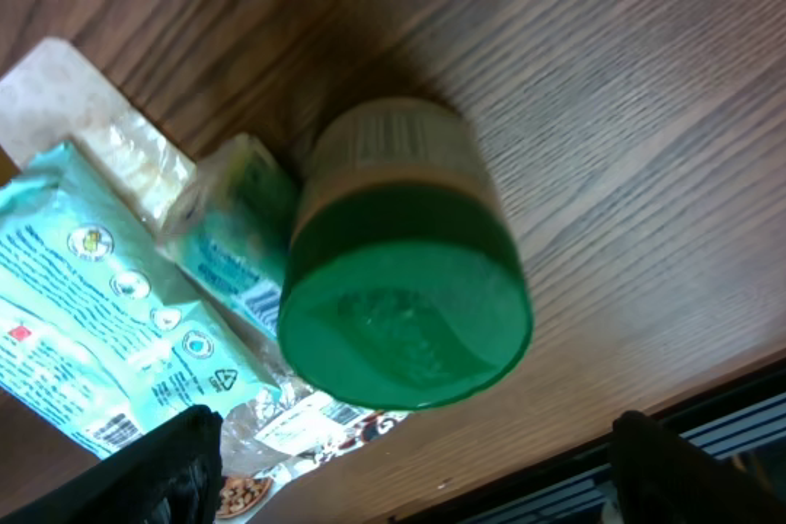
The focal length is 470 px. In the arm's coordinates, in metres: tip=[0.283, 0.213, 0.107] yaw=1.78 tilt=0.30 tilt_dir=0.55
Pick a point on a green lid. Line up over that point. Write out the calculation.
Green lid: pixel (406, 322)
Where the gripper would land: (414, 320)
Gap right in the image ≈ -0.002 m
Gap up in the image ≈ -0.001 m
Image right, in the arm's axes = (cos(yaw), sin(yaw)) = (cos(1.78), sin(1.78)) = (-0.208, 0.978)
Image up, in the arm's axes = (-sin(yaw), cos(yaw)) = (-0.978, -0.208)
Move = gap right × image right + gap up × image up = -0.002 × (-0.208, 0.978) + (-0.001) × (-0.978, -0.208) = (0.001, -0.002) m
Goal = tip + move = (0.283, 0.213) + (0.001, -0.002) = (0.284, 0.211) m
Length of the move = √(0.001² + (-0.002)²) = 0.002 m
Lined up before the move (within 0.02 m)? 0.002 < 0.02, so yes
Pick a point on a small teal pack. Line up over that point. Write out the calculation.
Small teal pack: pixel (96, 335)
Where the gripper would land: (414, 320)
Gap right in the image ≈ -0.117 m
Gap up in the image ≈ -0.048 m
Image right, in the arm's axes = (cos(yaw), sin(yaw)) = (cos(1.78), sin(1.78)) = (-0.208, 0.978)
Image up, in the arm's axes = (-sin(yaw), cos(yaw)) = (-0.978, -0.208)
Move = gap right × image right + gap up × image up = -0.117 × (-0.208, 0.978) + (-0.048) × (-0.978, -0.208) = (0.071, -0.104) m
Goal = tip + move = (0.283, 0.213) + (0.071, -0.104) = (0.354, 0.109) m
Length of the move = √(0.071² + (-0.104)²) = 0.126 m
Lined up before the move (within 0.02 m)? 0.126 ≥ 0.02, so no
